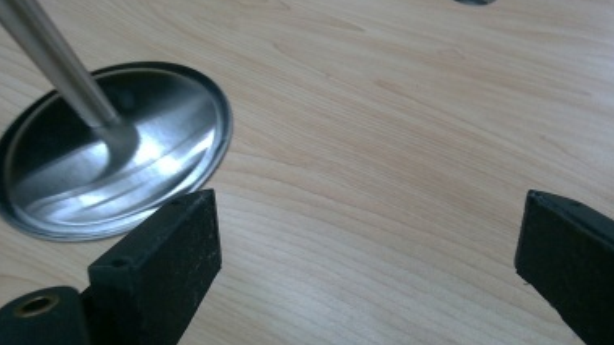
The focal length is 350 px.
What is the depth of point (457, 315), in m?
0.17
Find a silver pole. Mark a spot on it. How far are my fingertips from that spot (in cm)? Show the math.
Where the fingertips would meet: at (364, 203), depth ≈ 11.2 cm
Silver pole: at (20, 15), depth ≈ 15.3 cm
Ahead = object depth − fingertip depth = 15.3 − 11.2 = 4.1 cm
Right of the fingertips ≈ -14.7 cm
Down from the fingertips ≈ -8.0 cm
Distance = √(ahead² + right² + down²) = √(4.1² + (-14.7)² + (-8.0)²) = 17.2 cm
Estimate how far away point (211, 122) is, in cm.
23.1
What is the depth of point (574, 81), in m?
0.26
